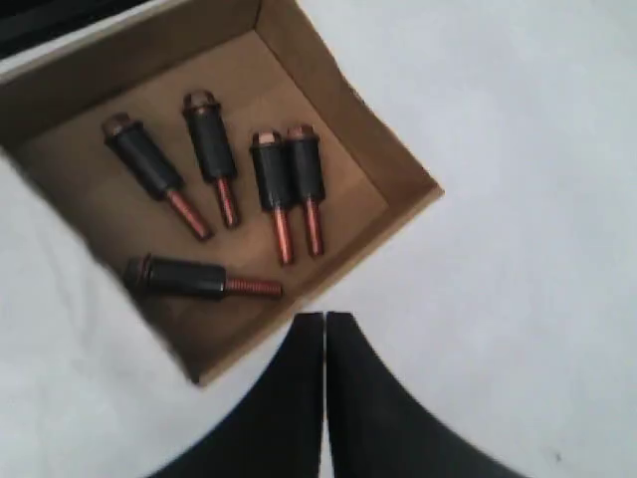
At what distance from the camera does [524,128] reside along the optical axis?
0.350m

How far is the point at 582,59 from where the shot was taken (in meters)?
0.378

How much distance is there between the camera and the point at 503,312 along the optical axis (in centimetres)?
31.9

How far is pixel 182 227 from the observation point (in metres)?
0.267

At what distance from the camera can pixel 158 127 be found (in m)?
0.275

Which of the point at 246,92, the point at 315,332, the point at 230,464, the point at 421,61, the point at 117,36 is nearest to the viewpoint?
the point at 230,464

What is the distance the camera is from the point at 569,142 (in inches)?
14.14

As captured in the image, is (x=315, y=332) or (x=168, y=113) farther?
(x=168, y=113)

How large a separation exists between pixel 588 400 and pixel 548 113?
199 millimetres

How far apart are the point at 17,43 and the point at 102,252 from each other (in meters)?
0.112

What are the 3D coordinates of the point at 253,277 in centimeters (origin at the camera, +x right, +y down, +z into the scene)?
(-3.6, 3.3, 27.1)

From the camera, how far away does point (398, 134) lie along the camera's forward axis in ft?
1.051

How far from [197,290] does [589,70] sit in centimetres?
33.3

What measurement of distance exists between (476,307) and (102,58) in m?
0.253

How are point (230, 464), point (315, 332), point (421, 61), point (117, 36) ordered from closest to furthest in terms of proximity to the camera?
point (230, 464), point (315, 332), point (117, 36), point (421, 61)

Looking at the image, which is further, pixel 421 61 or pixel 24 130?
pixel 421 61

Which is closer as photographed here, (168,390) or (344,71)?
(168,390)

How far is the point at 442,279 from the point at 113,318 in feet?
0.629

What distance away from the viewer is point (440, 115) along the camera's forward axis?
332mm

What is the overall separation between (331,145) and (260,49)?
7.4 cm

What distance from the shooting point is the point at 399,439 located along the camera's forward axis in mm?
67

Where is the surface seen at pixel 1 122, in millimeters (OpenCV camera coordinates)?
(-141, -42, 221)

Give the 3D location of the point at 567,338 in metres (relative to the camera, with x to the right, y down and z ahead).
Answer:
(0.165, 0.080, 0.329)
